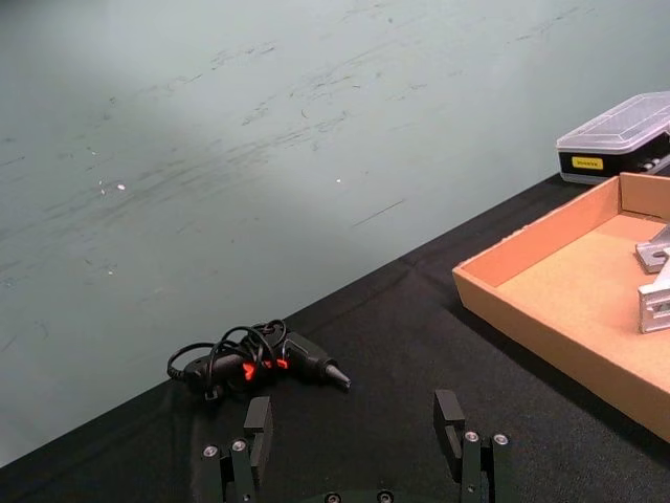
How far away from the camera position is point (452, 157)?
76.4 cm

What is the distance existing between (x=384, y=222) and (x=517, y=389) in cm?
51.3

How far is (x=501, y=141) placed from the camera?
78.6 centimetres

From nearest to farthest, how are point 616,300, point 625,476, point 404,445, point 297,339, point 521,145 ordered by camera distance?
point 625,476 < point 404,445 < point 616,300 < point 297,339 < point 521,145

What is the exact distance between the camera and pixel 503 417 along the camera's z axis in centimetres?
25.3

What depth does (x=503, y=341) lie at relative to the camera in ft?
1.015

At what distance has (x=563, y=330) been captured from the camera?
24.4 cm

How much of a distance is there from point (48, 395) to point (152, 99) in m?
0.506

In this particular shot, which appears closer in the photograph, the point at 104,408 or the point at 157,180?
the point at 157,180

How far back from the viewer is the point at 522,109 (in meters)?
0.780

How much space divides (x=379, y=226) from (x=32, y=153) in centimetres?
54.5

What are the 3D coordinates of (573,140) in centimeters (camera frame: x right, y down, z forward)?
(27.1, -11.9, 46.8)

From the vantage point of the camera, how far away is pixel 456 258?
0.432 meters

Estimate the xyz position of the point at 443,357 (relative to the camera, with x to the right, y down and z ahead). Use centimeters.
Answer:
(8.2, 8.6, 31.6)

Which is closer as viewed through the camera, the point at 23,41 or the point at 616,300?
the point at 616,300

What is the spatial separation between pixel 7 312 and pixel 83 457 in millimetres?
378

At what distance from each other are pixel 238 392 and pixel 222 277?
0.359m

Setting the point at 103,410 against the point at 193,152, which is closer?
the point at 193,152

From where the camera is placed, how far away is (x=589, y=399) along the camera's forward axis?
0.242 metres

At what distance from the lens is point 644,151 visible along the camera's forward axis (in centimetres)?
42.1

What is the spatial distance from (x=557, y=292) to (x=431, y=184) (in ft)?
1.526

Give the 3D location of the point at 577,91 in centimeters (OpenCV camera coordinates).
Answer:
(47.4, -30.2, 80.5)

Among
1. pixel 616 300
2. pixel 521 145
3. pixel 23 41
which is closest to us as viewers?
pixel 616 300
